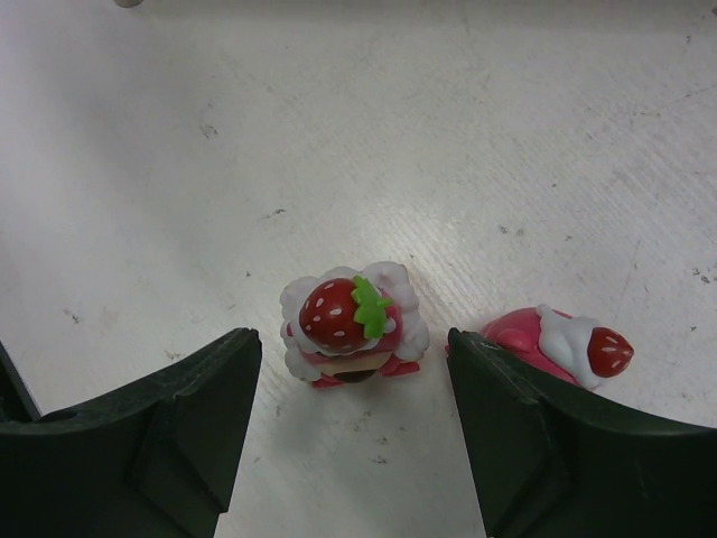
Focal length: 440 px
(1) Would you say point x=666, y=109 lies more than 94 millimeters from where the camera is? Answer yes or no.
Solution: Yes.
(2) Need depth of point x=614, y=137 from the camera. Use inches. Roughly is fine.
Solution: Roughly 7 inches.
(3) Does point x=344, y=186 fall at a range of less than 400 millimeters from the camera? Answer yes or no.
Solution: Yes.
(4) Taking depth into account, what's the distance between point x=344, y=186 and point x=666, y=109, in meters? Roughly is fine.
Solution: Roughly 0.14 meters.
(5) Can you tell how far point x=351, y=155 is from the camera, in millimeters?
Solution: Roughly 198 millimeters.
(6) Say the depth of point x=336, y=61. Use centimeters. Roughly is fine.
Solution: Roughly 20 centimeters.
